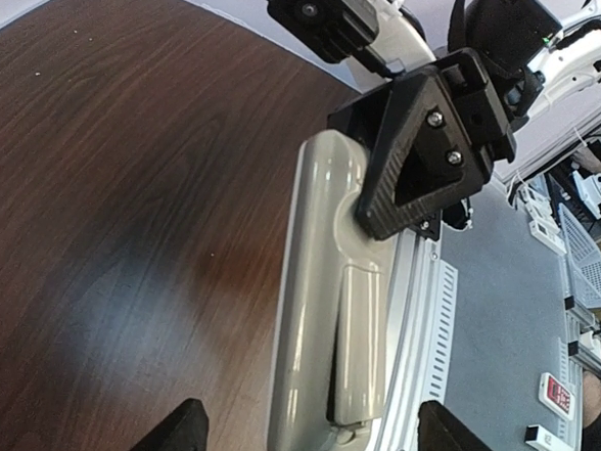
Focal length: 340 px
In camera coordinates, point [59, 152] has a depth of 31.5 centimetres.
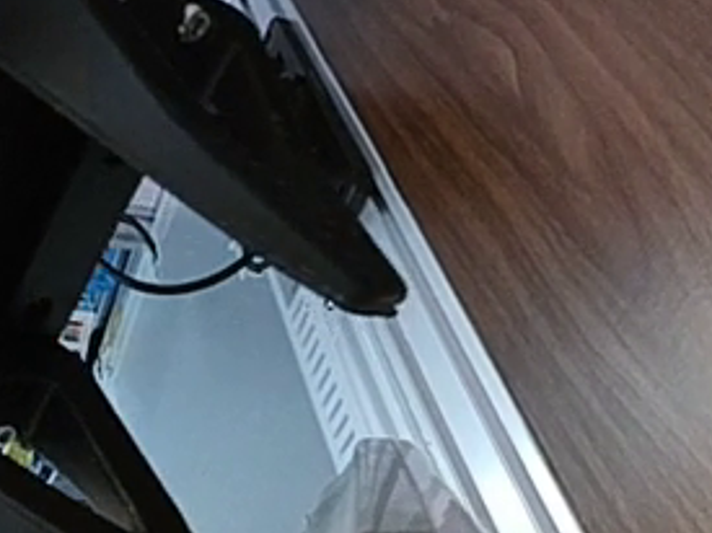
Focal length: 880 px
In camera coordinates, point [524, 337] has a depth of 34.6 centimetres.
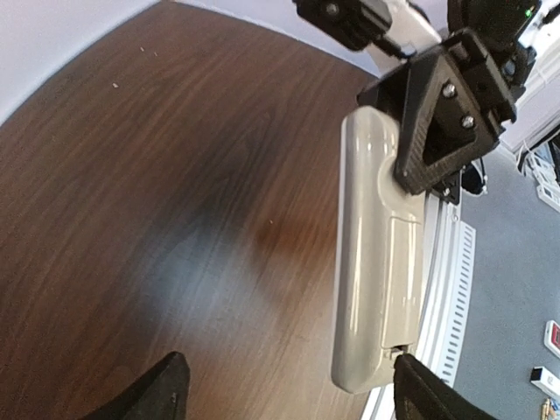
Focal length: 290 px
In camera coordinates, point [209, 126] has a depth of 41.0 centimetres.
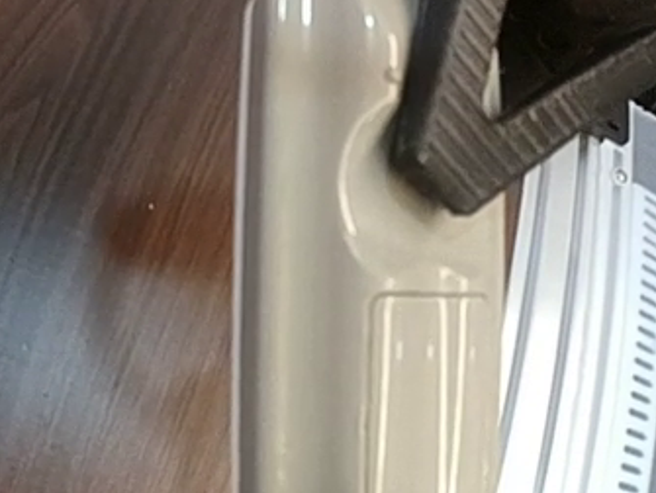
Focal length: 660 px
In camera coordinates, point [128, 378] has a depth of 27.7 centimetres.
